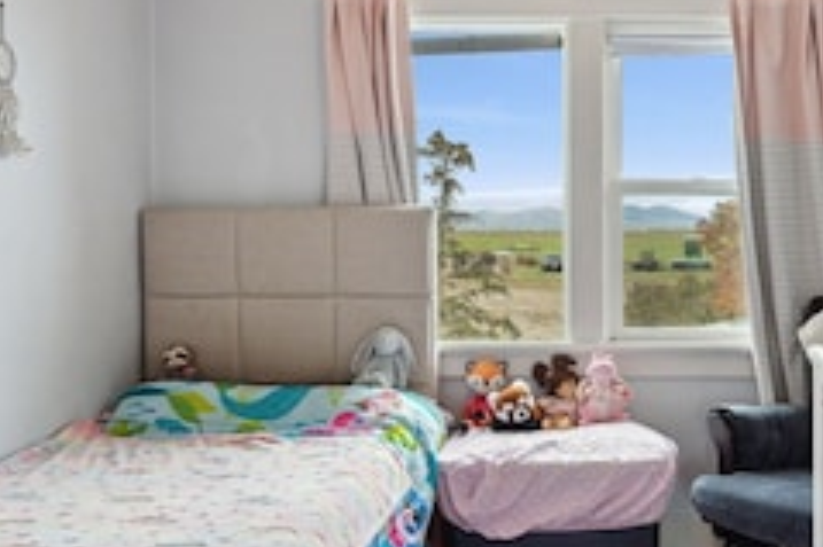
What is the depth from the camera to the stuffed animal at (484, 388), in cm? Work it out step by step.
Edges: (488, 357), (481, 428)
True size across the line of sight: about 25.5 cm
Apparent size = sqrt((488 - 481)^2 + (428 - 357)^2) = 71 px
Focal length: about 1060 px
Depth = focal length * true size / apparent size = 1060 * 25.5 / 71 = 380.7 cm
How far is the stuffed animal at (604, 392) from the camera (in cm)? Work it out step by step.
Edges: (601, 352), (601, 423)
True size across the line of sight: about 25.2 cm
Apparent size = 423 - 352 = 71 px
Depth = focal length * true size / apparent size = 1060 * 25.2 / 71 = 376.2 cm
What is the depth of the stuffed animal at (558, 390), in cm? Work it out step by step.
Edges: (554, 353), (566, 428)
True size across the line of sight: about 27.3 cm
Apparent size = sqrt((566 - 554)^2 + (428 - 353)^2) = 76 px
Depth = focal length * true size / apparent size = 1060 * 27.3 / 76 = 380.8 cm
